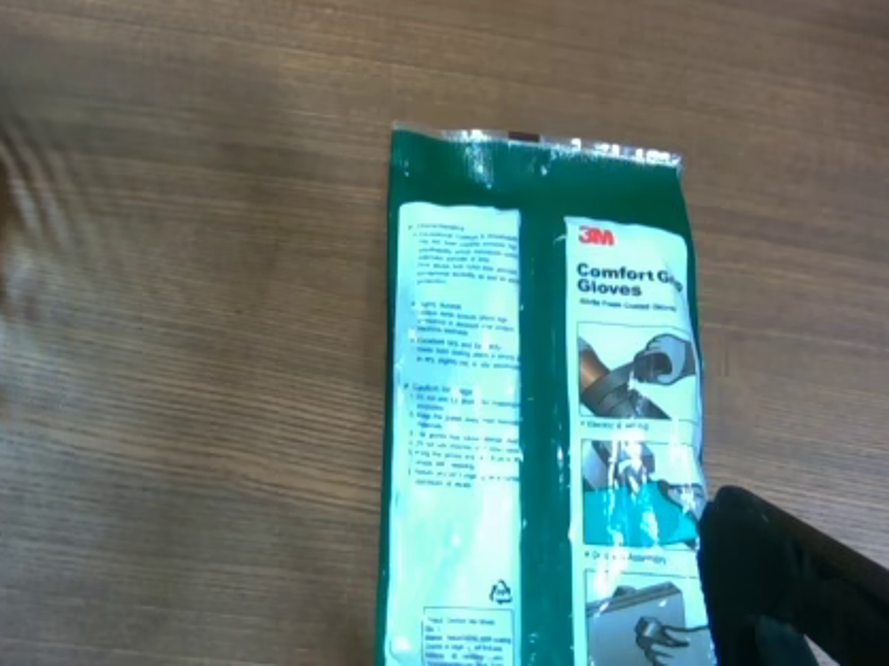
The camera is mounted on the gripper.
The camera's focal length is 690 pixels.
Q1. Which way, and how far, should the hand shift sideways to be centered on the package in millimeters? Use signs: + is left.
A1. -75

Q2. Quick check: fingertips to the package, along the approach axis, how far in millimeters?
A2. 143

